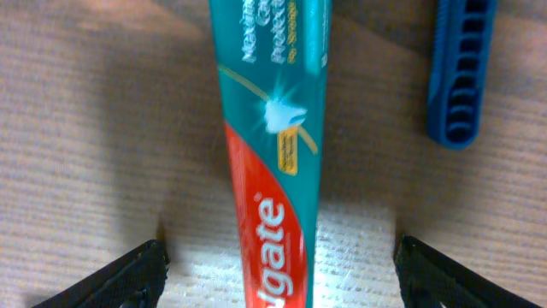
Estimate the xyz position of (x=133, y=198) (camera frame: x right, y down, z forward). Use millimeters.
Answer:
(-47, 15, 91)

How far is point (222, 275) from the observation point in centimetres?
10.0

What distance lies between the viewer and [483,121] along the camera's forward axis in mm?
83

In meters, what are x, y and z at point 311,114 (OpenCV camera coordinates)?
(0.009, -0.010, 0.067)

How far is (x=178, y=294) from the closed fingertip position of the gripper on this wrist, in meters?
0.041

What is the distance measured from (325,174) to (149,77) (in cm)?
6.0

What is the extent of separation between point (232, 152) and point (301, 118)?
19 mm

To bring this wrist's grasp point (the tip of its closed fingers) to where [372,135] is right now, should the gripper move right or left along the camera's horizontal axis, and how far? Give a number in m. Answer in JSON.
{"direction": "right", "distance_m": 0.030}

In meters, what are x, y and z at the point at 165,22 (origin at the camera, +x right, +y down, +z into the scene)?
(-0.030, -0.036, 0.076)

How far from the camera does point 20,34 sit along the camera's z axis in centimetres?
7.7

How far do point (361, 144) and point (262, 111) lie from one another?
0.117ft

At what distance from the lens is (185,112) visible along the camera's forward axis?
83mm

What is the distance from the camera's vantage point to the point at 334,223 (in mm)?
93

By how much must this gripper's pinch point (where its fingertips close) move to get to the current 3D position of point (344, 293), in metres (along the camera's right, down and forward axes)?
(0.026, 0.017, 0.007)

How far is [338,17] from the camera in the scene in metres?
0.075

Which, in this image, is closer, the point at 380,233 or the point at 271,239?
the point at 271,239

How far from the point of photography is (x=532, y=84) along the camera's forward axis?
80 mm

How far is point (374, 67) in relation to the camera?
7.9 centimetres

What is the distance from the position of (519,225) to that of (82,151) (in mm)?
146

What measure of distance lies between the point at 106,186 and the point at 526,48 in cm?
13.2

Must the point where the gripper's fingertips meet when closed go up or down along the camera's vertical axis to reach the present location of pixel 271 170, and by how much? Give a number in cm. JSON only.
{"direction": "up", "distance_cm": 3.0}

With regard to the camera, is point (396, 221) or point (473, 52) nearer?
point (473, 52)

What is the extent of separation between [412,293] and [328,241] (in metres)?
0.030

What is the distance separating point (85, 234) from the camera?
0.095 m
